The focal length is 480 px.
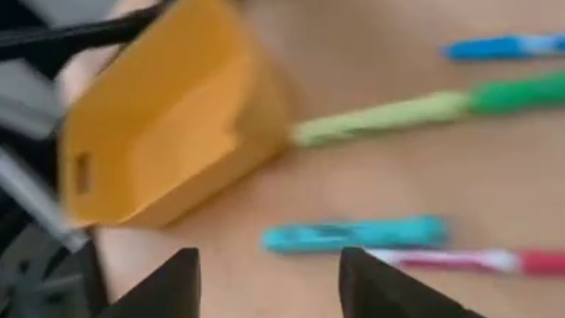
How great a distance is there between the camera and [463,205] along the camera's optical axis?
286 mm

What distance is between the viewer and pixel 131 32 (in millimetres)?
501

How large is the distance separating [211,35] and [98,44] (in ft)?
0.504

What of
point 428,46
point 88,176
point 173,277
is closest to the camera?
point 173,277

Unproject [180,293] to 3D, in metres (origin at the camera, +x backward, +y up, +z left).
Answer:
(-0.075, -0.022, 0.016)

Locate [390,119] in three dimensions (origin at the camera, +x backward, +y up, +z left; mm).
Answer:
(-324, 25, -70)

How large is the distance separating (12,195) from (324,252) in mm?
454

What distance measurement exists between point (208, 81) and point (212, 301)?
0.209 metres

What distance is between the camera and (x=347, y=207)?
1.077 feet

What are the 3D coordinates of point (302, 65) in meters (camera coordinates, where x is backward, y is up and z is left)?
(-0.400, 0.076, -0.015)

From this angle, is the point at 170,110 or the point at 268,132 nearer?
the point at 268,132

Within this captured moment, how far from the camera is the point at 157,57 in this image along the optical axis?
43.9 cm

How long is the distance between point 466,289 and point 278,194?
0.151 m

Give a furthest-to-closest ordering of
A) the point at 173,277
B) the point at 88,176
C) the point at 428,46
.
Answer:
the point at 88,176, the point at 428,46, the point at 173,277

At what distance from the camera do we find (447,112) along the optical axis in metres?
0.304

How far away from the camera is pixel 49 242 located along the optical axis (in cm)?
54.3

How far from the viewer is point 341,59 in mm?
377

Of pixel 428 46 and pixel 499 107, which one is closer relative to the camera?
pixel 499 107

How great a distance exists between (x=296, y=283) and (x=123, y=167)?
234mm

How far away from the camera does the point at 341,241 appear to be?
0.313 m

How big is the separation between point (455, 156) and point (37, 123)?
0.454m

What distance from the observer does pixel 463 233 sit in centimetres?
28.0

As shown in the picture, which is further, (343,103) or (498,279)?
(343,103)
